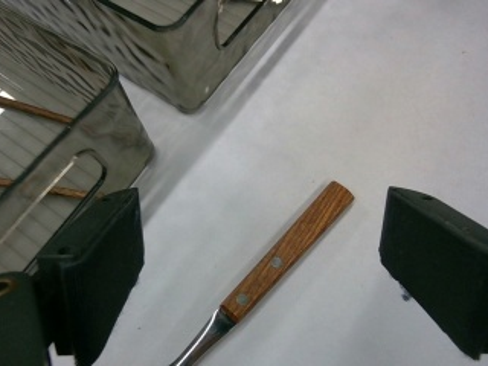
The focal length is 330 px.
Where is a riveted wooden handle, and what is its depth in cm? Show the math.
Location: (330, 205)
Endpoints: (229, 316), (345, 187)
Size in pixels = √((345 − 229)² + (316 − 187)²) = 173 px
Real size ≈ 9.7 cm
Depth = focal length × real size ÷ size in pixels = 330 × 9.7 ÷ 173 = 18.5 cm
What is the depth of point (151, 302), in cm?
18.4
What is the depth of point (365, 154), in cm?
21.1
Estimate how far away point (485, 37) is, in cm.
24.1
